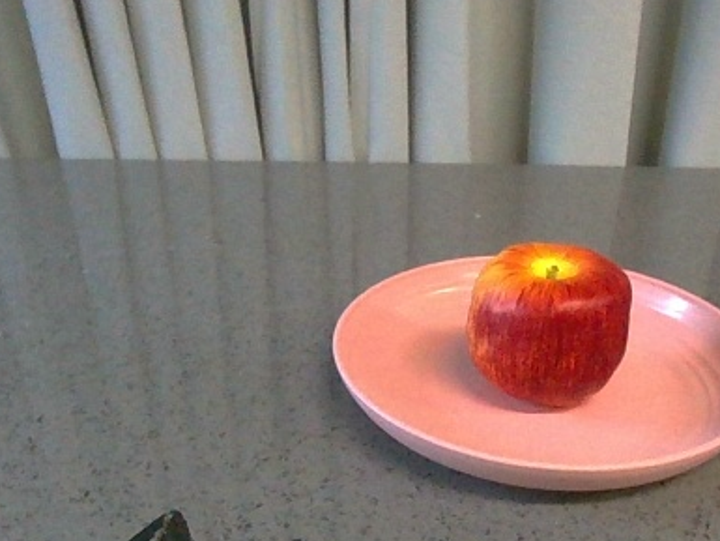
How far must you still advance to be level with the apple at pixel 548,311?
About 19 centimeters
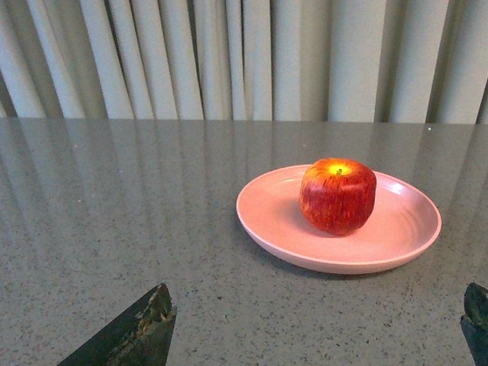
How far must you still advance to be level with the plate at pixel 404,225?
About 22 centimeters
